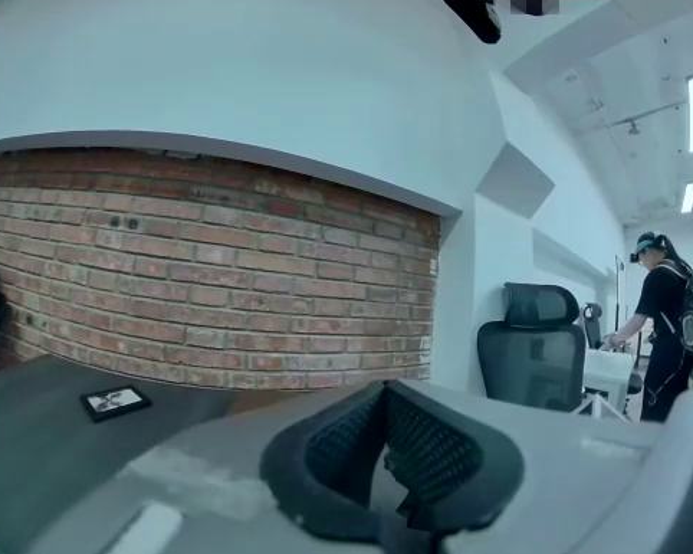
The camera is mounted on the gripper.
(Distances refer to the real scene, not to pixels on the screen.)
What's the length of the vector from the spot at pixel (305,348) to the spot at pixel (229,171)?
58.4 cm.

what is the distance from camera to the spot at pixel (545,268) minus the distance to the spot at pixel (509,343)
50.2 cm.

How much distance lies between the spot at pixel (439,108) and the spot at pixel (509,343), point to point?
91.6 cm.

What depth does the camera see the spot at pixel (229,171) at?
58.6 cm.

Relative to the camera, is the spot at pixel (492,331) farther off than the spot at pixel (439,108)? Yes or no?
No.

Given 100 cm, is the spot at pixel (305,348) nearer the camera than that? Yes or no?
Yes.

